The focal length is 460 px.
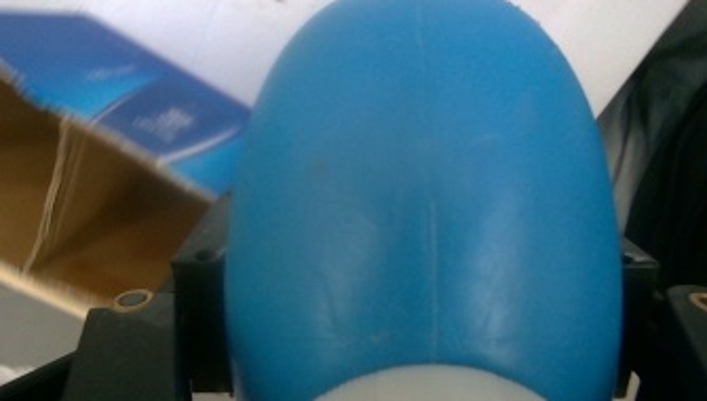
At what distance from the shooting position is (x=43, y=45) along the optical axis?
0.262m

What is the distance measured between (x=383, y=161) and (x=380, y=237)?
0.011m

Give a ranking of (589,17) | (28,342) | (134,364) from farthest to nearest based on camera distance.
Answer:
(28,342) → (589,17) → (134,364)

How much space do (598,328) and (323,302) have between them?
39 millimetres

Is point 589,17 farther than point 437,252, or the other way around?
point 589,17

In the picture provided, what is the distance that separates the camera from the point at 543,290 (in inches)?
2.50

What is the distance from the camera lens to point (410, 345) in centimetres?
6.1

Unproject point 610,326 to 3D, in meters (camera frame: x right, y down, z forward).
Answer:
(0.038, 0.019, 0.068)

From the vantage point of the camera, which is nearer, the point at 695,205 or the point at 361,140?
the point at 361,140

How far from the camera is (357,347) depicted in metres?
0.062

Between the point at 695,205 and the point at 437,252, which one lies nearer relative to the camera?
the point at 437,252

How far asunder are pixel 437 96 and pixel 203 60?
0.329m

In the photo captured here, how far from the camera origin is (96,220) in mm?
300

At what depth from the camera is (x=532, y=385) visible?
6.1 centimetres

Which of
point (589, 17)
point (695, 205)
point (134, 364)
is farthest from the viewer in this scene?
point (695, 205)

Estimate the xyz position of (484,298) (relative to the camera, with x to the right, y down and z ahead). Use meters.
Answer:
(0.017, 0.013, 0.061)

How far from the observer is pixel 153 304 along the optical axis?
7.2 centimetres

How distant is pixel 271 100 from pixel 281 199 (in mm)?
18

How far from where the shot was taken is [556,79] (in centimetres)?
7.5

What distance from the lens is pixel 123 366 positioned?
0.060 meters

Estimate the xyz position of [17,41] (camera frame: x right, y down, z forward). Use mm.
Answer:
(-188, -89, 251)

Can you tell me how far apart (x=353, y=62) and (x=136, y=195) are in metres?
0.318

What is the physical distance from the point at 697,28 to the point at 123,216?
0.544m
